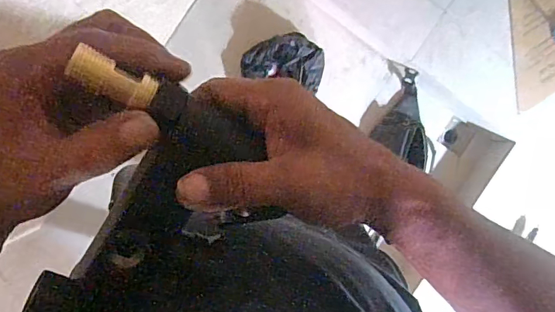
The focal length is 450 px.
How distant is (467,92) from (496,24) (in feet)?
0.664

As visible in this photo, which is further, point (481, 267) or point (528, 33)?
point (528, 33)

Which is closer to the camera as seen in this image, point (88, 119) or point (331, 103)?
point (88, 119)

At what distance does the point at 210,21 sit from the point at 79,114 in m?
1.153

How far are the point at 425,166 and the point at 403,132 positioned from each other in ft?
0.396

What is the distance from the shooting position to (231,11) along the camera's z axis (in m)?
1.326

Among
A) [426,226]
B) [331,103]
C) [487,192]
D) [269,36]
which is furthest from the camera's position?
[487,192]

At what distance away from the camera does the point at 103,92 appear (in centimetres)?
22.5

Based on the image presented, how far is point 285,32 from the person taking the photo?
1.254 meters

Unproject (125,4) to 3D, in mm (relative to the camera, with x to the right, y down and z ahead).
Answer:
(-283, -282, 855)

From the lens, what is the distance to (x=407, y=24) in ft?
4.271

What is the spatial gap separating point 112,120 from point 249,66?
1.090m

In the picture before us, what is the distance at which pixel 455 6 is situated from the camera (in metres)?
1.280

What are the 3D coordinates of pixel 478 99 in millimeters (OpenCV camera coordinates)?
(610, -171, 1376)

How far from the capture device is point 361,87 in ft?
4.527

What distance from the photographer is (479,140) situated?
142.0cm

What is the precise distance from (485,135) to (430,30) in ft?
1.260

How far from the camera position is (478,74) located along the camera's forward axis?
4.414 feet

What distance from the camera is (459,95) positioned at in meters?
1.378

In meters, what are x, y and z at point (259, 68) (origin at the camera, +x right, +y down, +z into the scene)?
(-0.051, -0.246, 1.285)

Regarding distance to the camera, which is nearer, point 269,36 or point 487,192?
point 269,36

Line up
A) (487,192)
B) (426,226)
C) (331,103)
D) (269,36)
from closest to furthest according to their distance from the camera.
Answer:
(426,226) < (269,36) < (331,103) < (487,192)

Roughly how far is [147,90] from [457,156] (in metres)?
1.378
